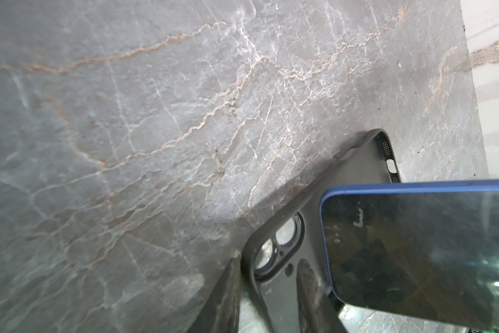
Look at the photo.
[request] What about the black phone case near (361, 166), within 5 cm of the jaw tips? Return a boolean.
[reply] false
